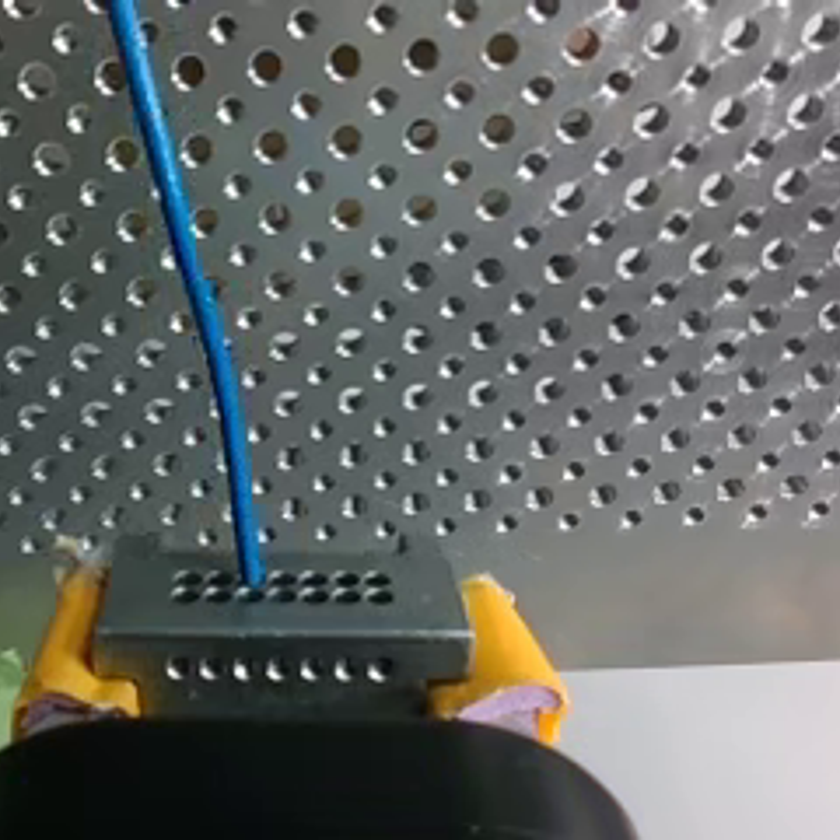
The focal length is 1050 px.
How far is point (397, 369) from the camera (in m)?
0.320
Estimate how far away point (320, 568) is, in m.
0.136
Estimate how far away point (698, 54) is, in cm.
27.0
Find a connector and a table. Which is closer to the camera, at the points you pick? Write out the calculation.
Connector: at (285, 607), depth: about 12.8 cm
Table: at (659, 351), depth: about 31.8 cm
Depths: 12.8 < 31.8
Answer: connector
